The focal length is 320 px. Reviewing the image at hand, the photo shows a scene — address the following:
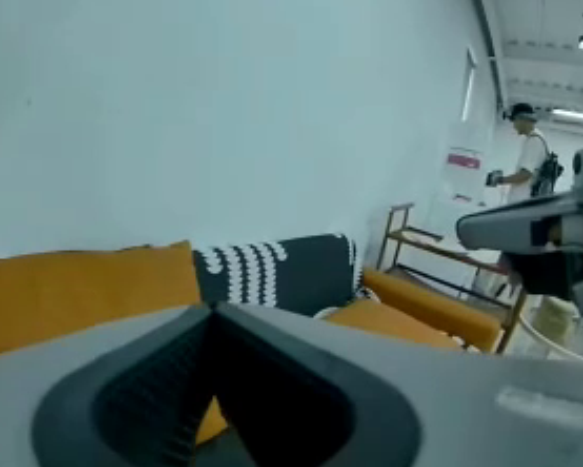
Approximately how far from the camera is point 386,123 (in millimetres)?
1415

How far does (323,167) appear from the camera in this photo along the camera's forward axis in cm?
109.0

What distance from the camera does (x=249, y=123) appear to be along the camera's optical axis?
747 mm

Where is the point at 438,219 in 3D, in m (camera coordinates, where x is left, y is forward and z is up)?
(-0.898, 1.973, 0.057)

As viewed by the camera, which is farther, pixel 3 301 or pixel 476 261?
pixel 476 261

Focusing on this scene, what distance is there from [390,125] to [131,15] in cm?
128.6

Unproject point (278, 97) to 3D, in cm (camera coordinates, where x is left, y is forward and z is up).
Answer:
(2.3, 80.1, 35.8)

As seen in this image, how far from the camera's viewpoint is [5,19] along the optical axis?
267mm

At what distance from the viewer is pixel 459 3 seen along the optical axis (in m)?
2.122

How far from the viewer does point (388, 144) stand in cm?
150.3

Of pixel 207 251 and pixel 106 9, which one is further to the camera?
pixel 207 251

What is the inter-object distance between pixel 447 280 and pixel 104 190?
1795 mm

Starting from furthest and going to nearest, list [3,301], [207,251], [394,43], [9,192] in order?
1. [394,43]
2. [207,251]
3. [9,192]
4. [3,301]

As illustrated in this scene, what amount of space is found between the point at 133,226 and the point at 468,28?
3.296 metres

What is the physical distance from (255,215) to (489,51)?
14.633 ft

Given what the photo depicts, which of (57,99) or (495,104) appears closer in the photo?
(57,99)

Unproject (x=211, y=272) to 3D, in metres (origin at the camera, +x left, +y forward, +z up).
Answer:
(0.180, 0.731, -0.094)

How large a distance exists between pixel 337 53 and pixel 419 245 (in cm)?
92.4

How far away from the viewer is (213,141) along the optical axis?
0.680 metres

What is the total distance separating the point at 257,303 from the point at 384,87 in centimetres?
103.9

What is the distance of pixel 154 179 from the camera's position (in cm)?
59.4

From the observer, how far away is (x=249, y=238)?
902mm

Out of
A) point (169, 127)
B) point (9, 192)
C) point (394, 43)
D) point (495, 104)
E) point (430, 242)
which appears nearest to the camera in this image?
point (9, 192)
